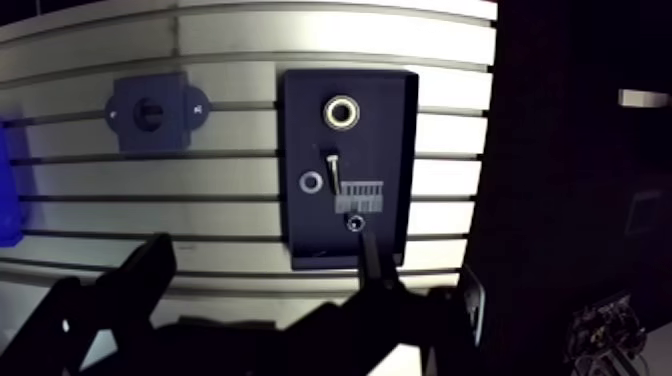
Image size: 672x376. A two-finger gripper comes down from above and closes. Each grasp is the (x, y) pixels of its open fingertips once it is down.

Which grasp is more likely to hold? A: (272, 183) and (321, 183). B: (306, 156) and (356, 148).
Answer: B

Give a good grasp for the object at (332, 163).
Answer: [[315, 174], [351, 171]]

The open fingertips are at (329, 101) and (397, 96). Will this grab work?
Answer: No

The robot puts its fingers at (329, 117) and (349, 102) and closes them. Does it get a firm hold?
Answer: No

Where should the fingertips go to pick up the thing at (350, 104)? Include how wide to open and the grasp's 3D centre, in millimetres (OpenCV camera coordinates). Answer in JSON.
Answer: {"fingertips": [[317, 126], [365, 99]], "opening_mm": 54, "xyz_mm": [9, -83, 369]}

